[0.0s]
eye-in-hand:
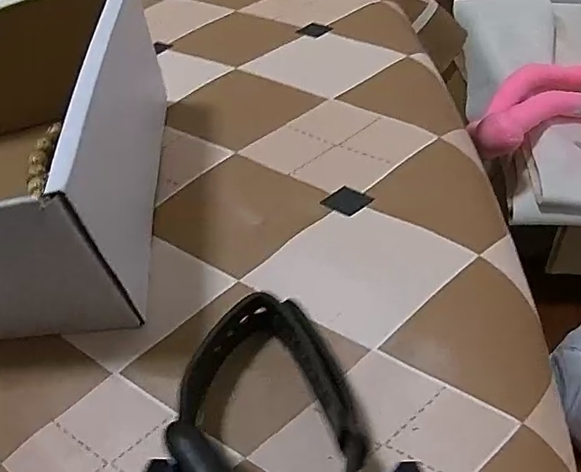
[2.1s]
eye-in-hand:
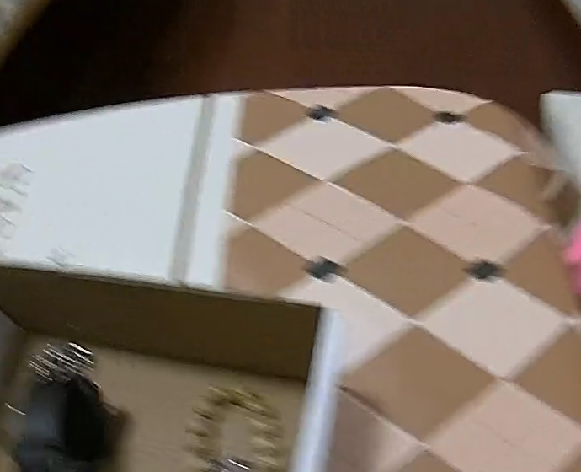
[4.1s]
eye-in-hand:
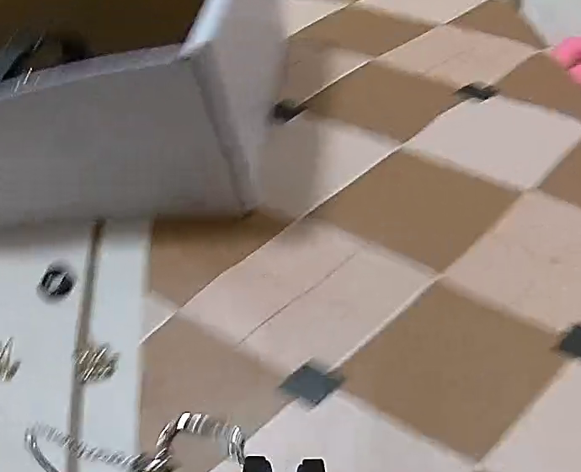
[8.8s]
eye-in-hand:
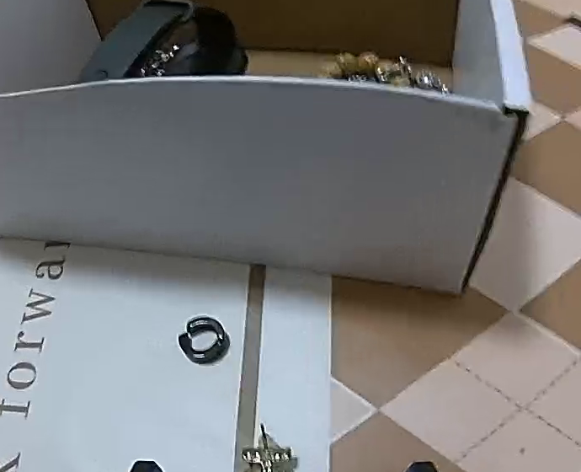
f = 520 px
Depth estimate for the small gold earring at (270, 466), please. 4.8 inches
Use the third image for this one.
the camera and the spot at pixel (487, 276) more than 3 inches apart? Yes
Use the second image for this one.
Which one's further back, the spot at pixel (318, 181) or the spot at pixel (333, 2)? The spot at pixel (333, 2)
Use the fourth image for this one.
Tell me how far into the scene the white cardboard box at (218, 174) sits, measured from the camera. 5.0 inches
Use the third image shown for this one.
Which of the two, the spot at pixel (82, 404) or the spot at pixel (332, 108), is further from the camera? The spot at pixel (332, 108)
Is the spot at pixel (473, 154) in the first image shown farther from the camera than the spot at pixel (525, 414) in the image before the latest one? Yes
